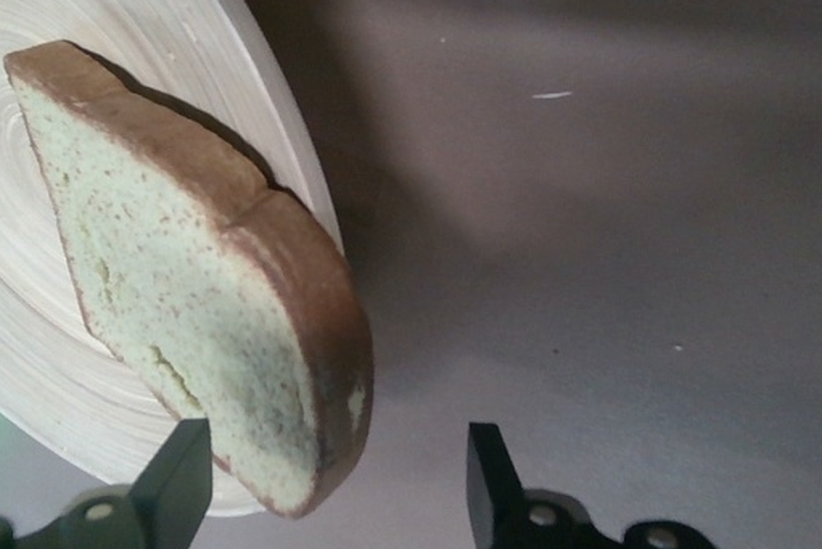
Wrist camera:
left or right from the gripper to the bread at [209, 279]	left
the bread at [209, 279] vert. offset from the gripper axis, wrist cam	up 4.8 cm
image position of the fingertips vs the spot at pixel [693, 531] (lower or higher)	higher
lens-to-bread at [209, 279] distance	15.2 cm
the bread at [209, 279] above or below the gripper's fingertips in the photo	above
